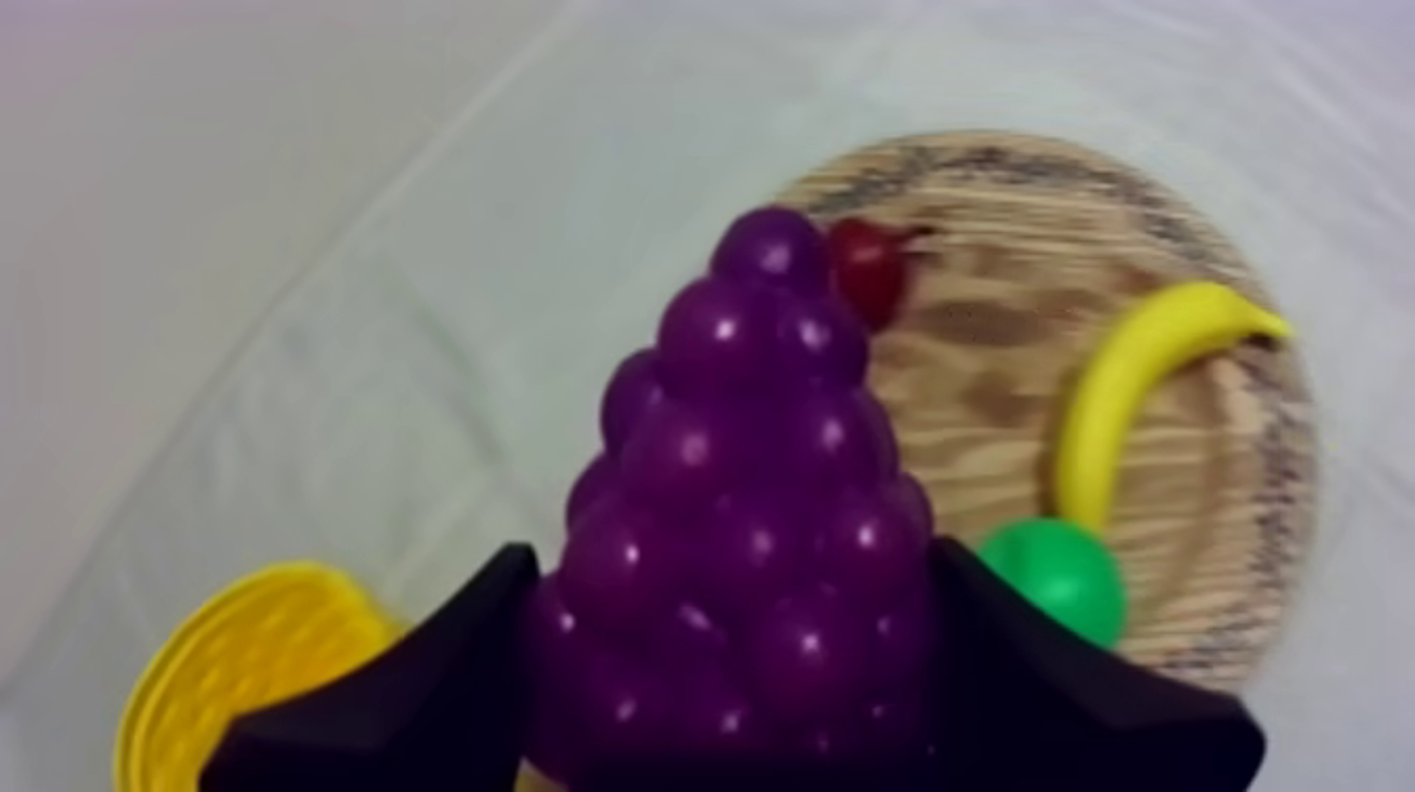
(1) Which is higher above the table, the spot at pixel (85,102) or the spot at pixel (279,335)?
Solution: The spot at pixel (85,102).
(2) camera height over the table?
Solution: 371 mm.
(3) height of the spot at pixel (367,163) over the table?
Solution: 23 mm.
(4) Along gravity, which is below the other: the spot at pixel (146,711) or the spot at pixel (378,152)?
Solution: The spot at pixel (378,152).
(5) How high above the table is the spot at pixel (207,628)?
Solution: 102 mm.
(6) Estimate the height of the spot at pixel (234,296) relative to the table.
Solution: 31 mm.
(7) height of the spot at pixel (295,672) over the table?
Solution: 38 mm.
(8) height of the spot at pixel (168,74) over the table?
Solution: 177 mm.
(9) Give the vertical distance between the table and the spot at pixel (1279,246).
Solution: 0 mm.
